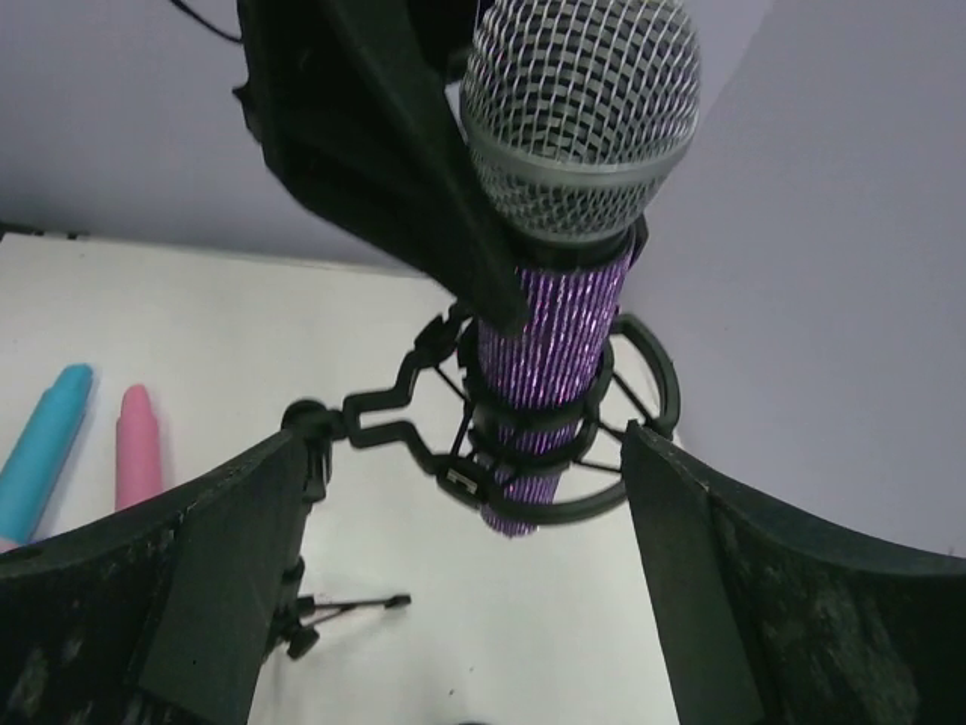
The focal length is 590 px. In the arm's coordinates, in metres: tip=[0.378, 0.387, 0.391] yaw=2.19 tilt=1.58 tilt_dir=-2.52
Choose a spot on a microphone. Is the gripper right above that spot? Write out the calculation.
Microphone: at (578, 97)
Going straight down, the gripper lands at: (307, 720)
Offset right in the image ≈ -0.003 m
Offset up in the image ≈ 0.024 m
Image right, in the arm's axes = (cos(yaw), sin(yaw)) = (cos(2.19), sin(2.19)) = (-0.580, 0.814)
Image up, in the arm's axes = (-sin(yaw), cos(yaw)) = (-0.814, -0.580)
Move = offset right × image right + offset up × image up = -0.003 × (-0.580, 0.814) + 0.024 × (-0.814, -0.580) = (-0.018, -0.016) m
New position = tip + move = (0.378, 0.387) + (-0.018, -0.016) = (0.360, 0.371) m
Distance to move = √((-0.018)² + (-0.016)²) = 0.024 m
Lined up (within 0.02 m)? 0.024 ≥ 0.02, so no
